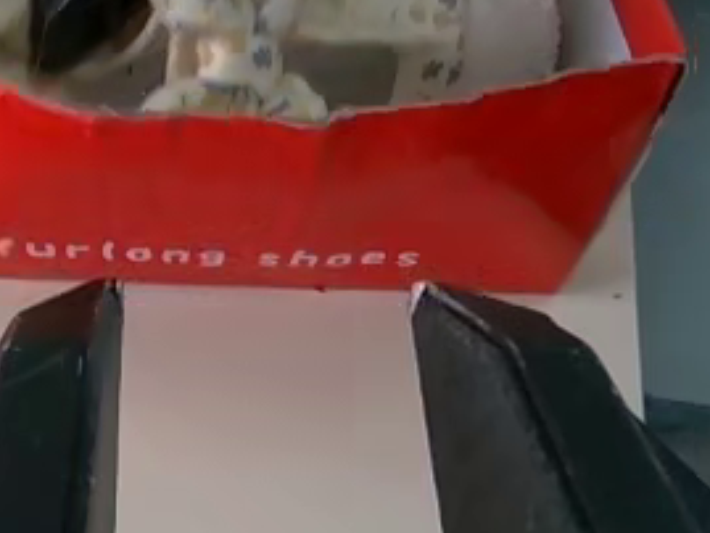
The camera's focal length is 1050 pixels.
Quick one: depth of pixel [91, 273]? Measure in inches. A rough figure will do. Spell it out. ten inches
How far off is pixel [516, 180] from pixel [328, 246]? Measure in inches. A rough figure will do. Spell it out. two inches
Please tell me the depth of pixel [328, 246] as seen from the camera. Measure in inches. A rough figure will do. Spell it out. ten inches
What's the length of the vector from pixel [91, 273] to pixel [595, 434]? Measure in inches. A rough figure will do. Spell it out. seven inches
Give me the depth of pixel [75, 246]. Measure in inches. A rough figure will do. Spell it out. nine inches
Estimate the distance from the camera to pixel [399, 172]. Measure in inches. A rough figure will do. Spell it out. nine inches
i need the depth for pixel [516, 180]
Measure in inches. A rough figure will do. Spell it out. nine inches
What is the distance between the camera and pixel [595, 434]? Measure in inches. A rough figure will do. Spell it out. three inches
